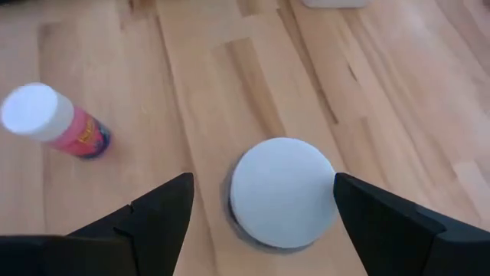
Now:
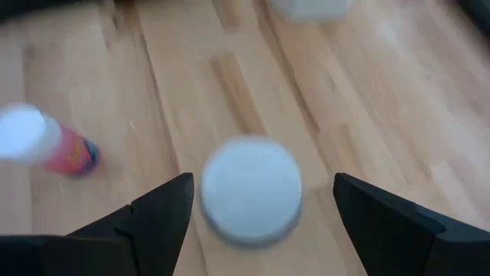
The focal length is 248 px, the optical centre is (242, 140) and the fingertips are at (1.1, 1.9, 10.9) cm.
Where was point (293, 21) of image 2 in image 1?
[314, 5]
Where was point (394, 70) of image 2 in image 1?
[421, 61]
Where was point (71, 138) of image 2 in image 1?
[84, 119]
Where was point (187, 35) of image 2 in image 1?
[204, 17]
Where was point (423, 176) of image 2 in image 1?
[448, 175]
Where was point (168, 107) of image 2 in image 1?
[181, 92]
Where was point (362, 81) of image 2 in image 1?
[386, 72]
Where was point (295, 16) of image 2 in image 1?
[316, 0]
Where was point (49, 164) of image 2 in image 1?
[61, 143]
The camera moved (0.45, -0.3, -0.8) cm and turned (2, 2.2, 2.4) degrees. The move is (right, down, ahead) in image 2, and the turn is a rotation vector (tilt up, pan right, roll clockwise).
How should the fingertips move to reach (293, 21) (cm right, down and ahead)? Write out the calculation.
In image 1: (314, 5)
Lens distortion: small
Without the rotation = (314, 5) rotated by (-2, -2.2, -2.4) degrees = (297, 15)
Parallax in y = 15 − 21 = -6 px, too small to triangulate
Estimated depth ≈ 30.7 cm
Right of the camera = (x − centre x) × depth ÷ focal length = (293 − 242) × 30.7 ÷ 248 = 6.3 cm
Down from the camera = (y − centre y) × depth ÷ focal length = (21 − 140) × 30.7 ÷ 248 = -14.7 cm
From the fingertips = (right, down, depth) − fingertips = (6.3, -14.7, 30.7) − (1.1, 1.9, 10.9) = (5.2, -16.6, 19.8) cm
Between the fingers? no
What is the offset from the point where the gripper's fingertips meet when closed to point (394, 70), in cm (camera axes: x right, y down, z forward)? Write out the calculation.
In image 1: (421, 61)
Lens distortion: small
Without the rotation = (421, 61) rotated by (-2, -2.2, -2.4) degrees = (402, 65)
Parallax in x = 402 − 394 = 8 px, too small to triangulate
Estimated depth ≈ 28.5 cm
Right of the camera ≈ 17.6 cm
Down from the camera ≈ -8.2 cm
From the fingertips = (right, down, depth) − fingertips = (17.6, -8.2, 28.5) − (1.1, 1.9, 10.9) = (16.5, -10.1, 17.6) cm
Between the fingers? no
